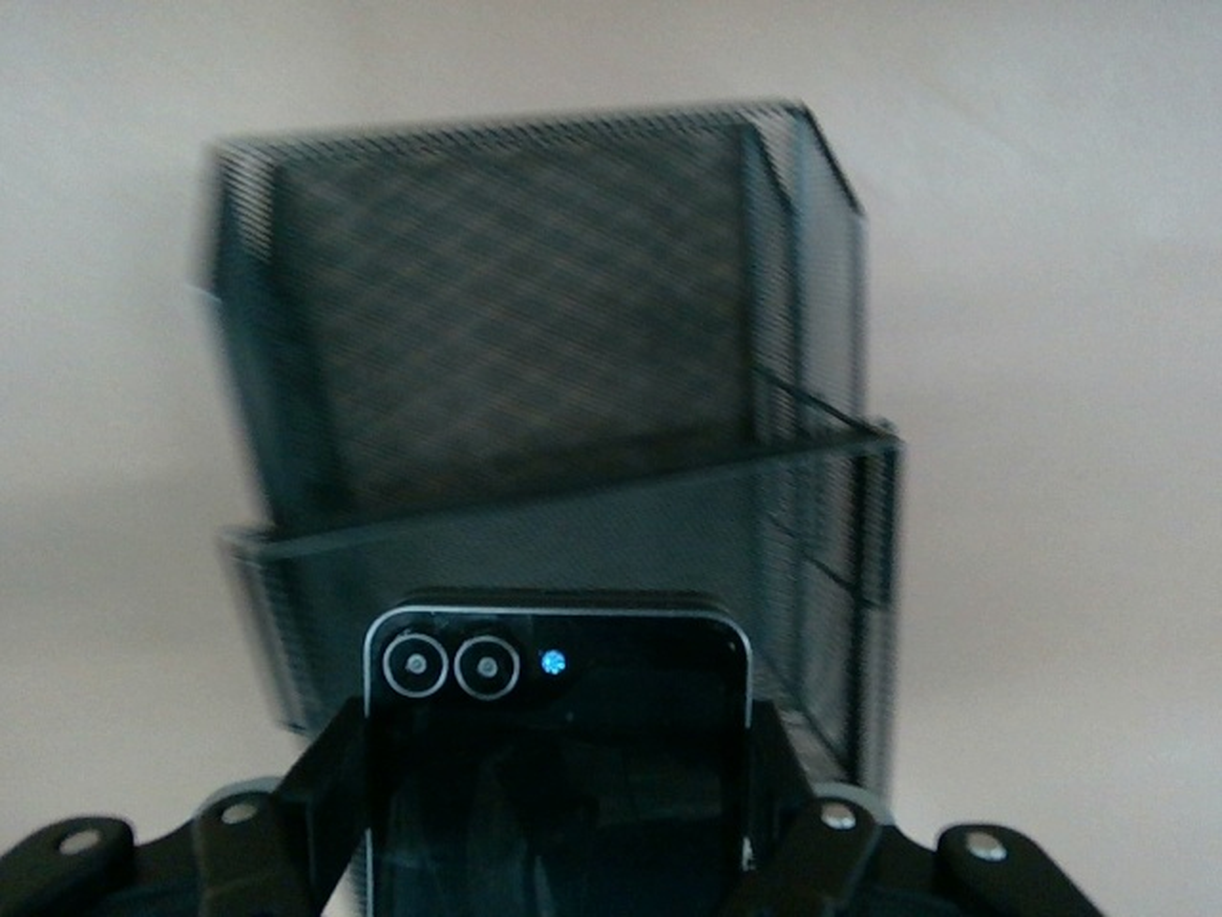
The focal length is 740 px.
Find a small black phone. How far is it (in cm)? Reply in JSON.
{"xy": [558, 772], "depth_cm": 13.7}
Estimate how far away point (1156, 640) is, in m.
0.566
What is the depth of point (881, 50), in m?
0.392
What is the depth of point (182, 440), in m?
0.376
